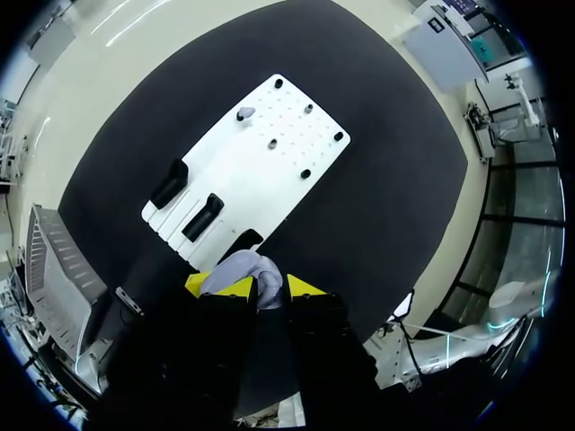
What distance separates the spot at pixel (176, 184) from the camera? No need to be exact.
Maybe 21 cm.
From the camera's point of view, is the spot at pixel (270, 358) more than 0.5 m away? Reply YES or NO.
NO.
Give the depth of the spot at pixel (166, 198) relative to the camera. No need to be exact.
21 cm from the camera.
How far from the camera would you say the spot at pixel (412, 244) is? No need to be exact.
Its depth is about 29 cm.
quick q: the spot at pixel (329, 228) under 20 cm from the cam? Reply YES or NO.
NO.
